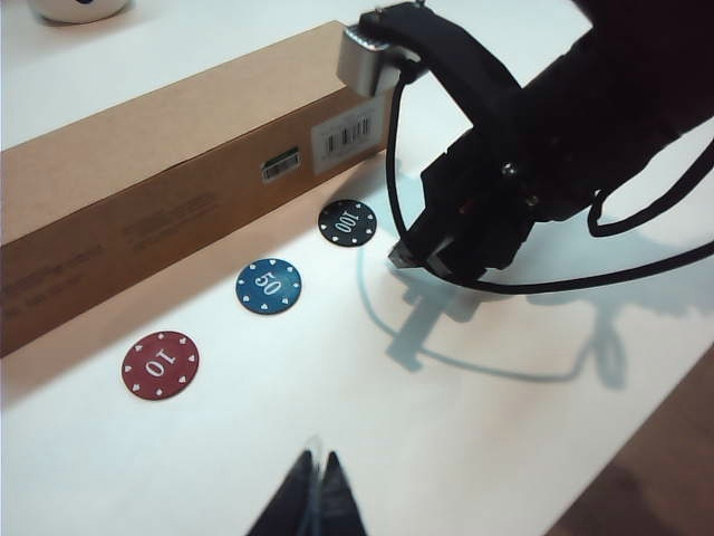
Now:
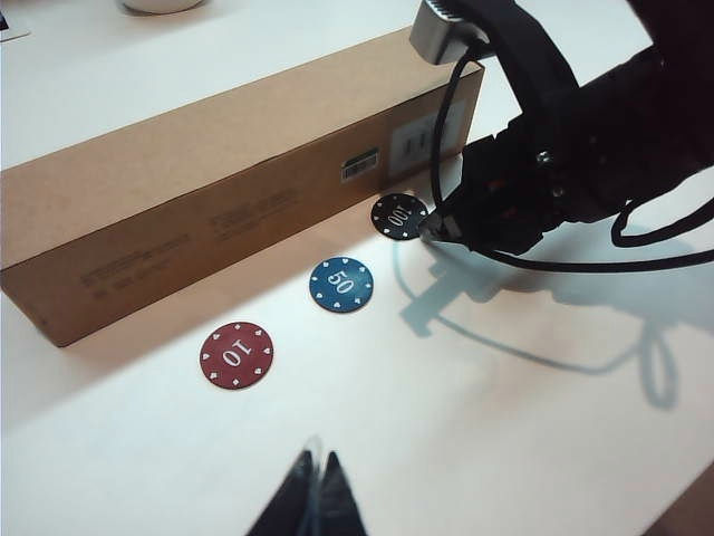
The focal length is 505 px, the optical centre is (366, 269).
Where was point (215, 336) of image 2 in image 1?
[138, 348]
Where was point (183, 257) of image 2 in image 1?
[98, 269]
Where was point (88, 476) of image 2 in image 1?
[9, 498]
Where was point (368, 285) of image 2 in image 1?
[296, 284]
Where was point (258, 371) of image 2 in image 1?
[182, 379]
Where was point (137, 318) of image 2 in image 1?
[56, 335]
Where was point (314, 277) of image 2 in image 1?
[240, 280]
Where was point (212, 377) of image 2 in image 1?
[135, 390]
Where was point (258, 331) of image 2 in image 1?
[182, 339]
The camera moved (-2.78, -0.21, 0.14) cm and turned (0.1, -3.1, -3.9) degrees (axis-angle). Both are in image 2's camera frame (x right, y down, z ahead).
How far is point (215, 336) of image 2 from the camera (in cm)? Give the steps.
Same point in image 1: (138, 348)
Lens distortion: small
Without the rotation = (138, 348) rotated by (-0.1, 3.1, 3.9) degrees = (165, 333)
Parallax in x = 165 - 215 = -50 px
Pixels from centre = 165 - 366 = -201 px
Depth = (focal length * move right - pixels from centre * move ahead) / parallax = (505 * (-2.78) - (-201) * 0.14) / (-50) = (-1403.9 - (-28.14)) / (-50) = -1375.76 / (-50) = 27.5 cm
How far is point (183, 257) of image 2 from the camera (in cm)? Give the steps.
Same point in image 1: (98, 269)
Lens distortion: small
Without the rotation = (98, 269) rotated by (-0.1, 3.1, 3.9) degrees = (133, 253)
Parallax in x = 133 - 183 = -50 px
Pixels from centre = 133 - 366 = -233 px
Depth = (focal length * move right - pixels from centre * move ahead) / parallax = (505 * (-2.78) - (-233) * 0.14) / (-50) = (-1403.9 - (-32.62)) / (-50) = -1371.28 / (-50) = 27.4 cm
